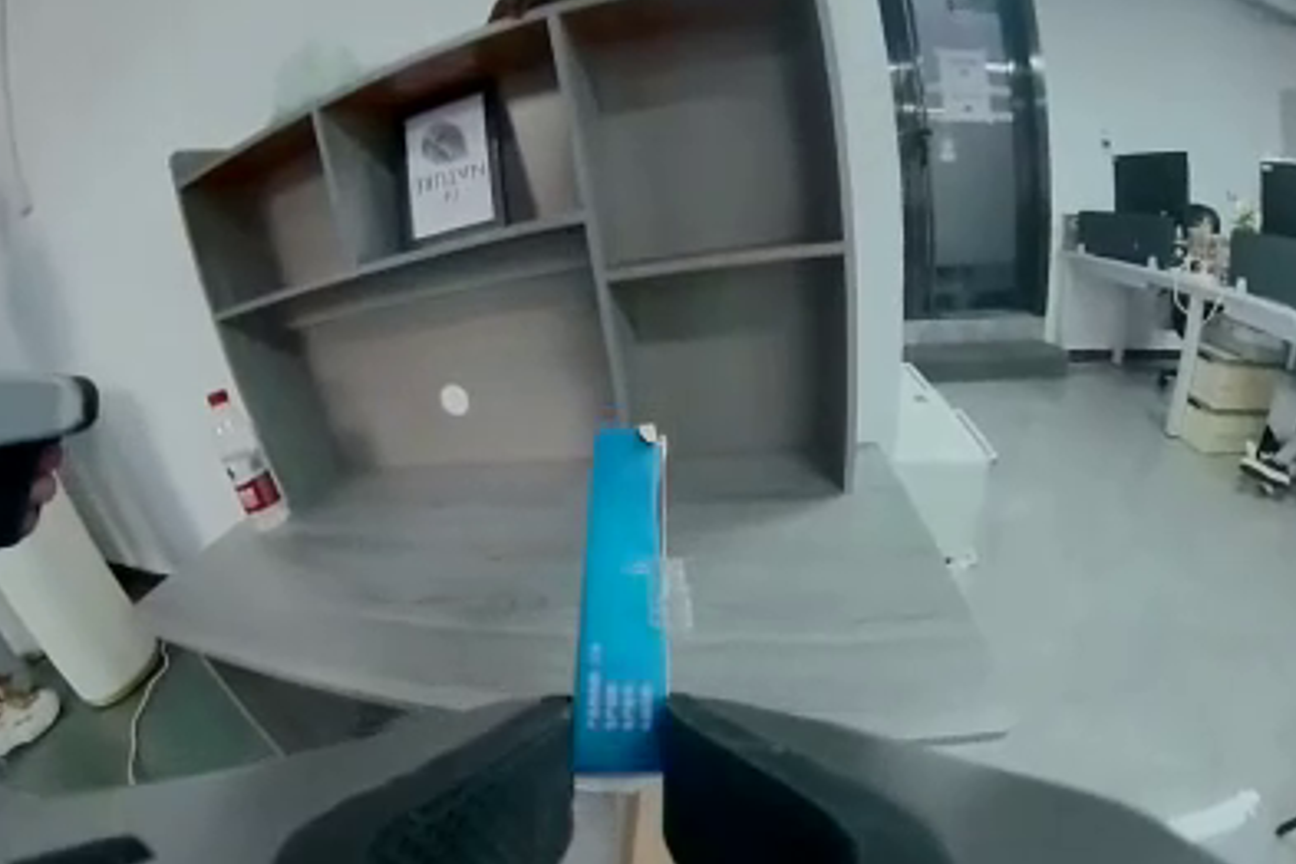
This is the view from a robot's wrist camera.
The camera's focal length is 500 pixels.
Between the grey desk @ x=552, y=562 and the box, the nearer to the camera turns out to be the box.
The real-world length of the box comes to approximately ninety millimetres.
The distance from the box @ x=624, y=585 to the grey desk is four hundred fourteen millimetres.
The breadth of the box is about twenty-one millimetres.
